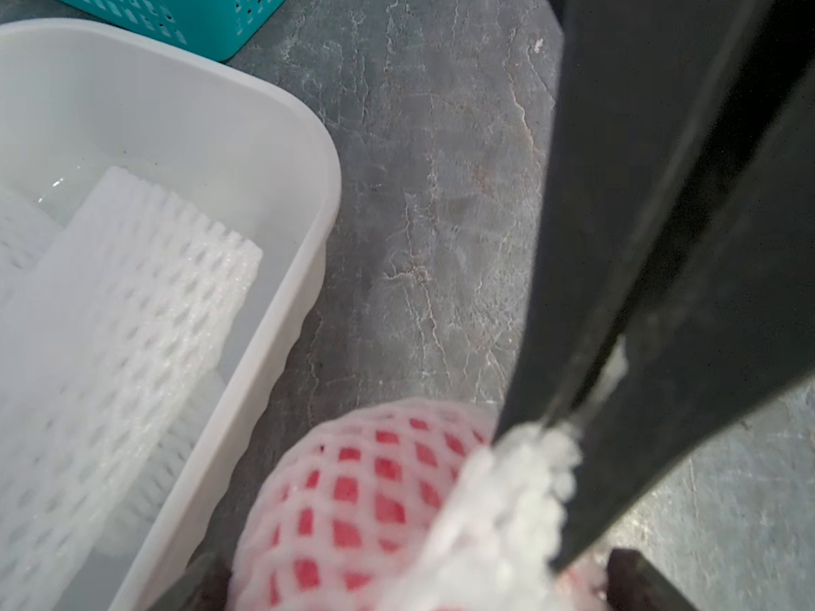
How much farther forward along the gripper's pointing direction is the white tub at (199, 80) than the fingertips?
14.5 cm

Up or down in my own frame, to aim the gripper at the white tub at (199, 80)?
up

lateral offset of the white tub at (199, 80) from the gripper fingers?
left: 8.5 cm

